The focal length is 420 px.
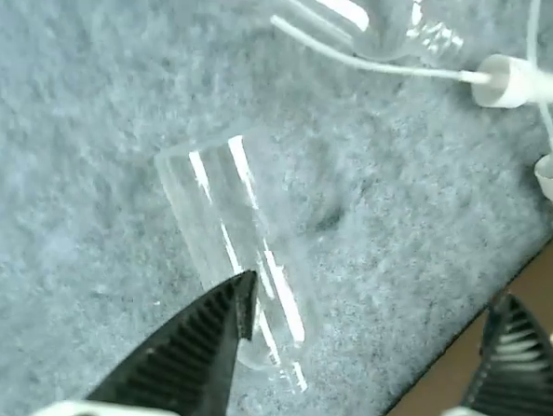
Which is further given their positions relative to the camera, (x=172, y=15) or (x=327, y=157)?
(x=327, y=157)

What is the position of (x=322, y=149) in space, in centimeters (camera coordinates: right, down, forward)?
(2.1, -2.6, 18.8)

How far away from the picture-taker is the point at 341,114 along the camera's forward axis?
0.613ft

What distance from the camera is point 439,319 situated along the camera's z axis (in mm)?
227

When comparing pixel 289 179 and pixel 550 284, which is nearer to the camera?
pixel 289 179

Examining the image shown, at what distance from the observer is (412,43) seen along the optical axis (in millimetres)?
189

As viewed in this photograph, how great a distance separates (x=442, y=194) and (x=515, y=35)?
0.280 ft

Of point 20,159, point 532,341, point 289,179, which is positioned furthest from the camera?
point 289,179

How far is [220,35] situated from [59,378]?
153 mm

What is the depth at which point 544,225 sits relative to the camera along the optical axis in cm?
23.4

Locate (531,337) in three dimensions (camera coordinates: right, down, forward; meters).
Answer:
(0.058, 0.029, 0.093)

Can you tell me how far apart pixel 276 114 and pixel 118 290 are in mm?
99

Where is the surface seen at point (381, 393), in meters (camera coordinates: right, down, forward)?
(0.057, 0.100, 0.226)

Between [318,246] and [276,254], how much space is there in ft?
0.067

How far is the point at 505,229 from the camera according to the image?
8.95 inches

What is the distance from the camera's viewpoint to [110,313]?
178 mm

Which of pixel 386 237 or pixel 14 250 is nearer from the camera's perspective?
pixel 14 250

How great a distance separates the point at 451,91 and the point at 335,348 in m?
0.139

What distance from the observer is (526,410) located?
0.250 ft

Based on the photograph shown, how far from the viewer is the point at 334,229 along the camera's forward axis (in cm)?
19.8

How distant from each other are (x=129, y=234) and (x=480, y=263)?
7.12 inches

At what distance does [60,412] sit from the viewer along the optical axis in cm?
7.1

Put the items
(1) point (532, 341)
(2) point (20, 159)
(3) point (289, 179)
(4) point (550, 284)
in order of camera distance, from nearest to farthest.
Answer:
(1) point (532, 341), (2) point (20, 159), (3) point (289, 179), (4) point (550, 284)
